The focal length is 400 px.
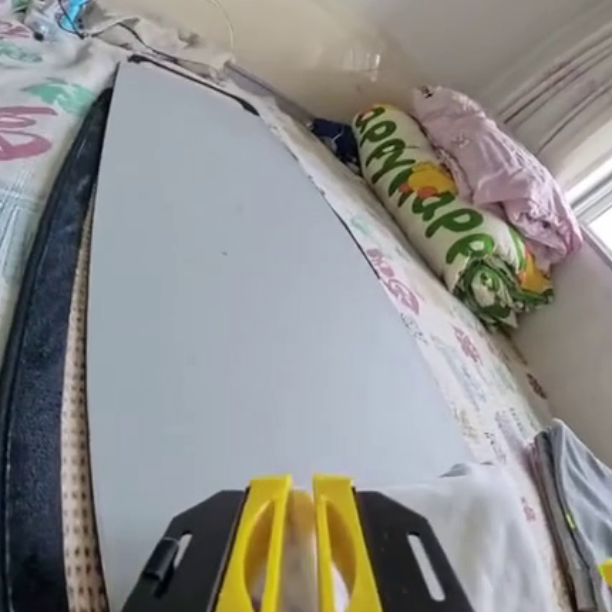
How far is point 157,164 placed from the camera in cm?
60.3

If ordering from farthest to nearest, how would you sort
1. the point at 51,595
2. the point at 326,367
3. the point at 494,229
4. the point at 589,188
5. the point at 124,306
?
the point at 589,188, the point at 494,229, the point at 326,367, the point at 124,306, the point at 51,595

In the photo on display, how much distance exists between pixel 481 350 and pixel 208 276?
1094mm

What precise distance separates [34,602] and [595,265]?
2.227 meters

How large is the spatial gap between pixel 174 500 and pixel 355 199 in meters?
1.405

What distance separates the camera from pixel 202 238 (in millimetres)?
500

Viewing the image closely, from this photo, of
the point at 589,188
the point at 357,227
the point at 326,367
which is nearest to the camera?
the point at 326,367

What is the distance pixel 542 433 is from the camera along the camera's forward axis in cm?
87.3

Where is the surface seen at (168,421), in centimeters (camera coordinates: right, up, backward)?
(-9.8, -7.7, -26.6)

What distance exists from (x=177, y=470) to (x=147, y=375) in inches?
3.28

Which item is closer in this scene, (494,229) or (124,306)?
(124,306)

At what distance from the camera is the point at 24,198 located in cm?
38.8

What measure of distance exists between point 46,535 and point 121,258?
274mm

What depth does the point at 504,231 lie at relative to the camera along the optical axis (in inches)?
60.28

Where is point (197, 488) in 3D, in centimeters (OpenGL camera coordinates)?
(-7.2, -11.4, -23.4)

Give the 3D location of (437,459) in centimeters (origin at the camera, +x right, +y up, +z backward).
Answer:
(16.6, -17.9, -45.5)

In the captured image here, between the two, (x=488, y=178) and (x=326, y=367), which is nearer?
(x=326, y=367)

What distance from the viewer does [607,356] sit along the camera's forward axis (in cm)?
154.9

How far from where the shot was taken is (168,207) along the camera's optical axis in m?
0.517

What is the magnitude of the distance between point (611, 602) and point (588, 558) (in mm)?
115

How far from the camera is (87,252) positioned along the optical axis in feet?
1.205

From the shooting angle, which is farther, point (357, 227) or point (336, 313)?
point (357, 227)

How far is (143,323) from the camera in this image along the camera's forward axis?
32.9cm
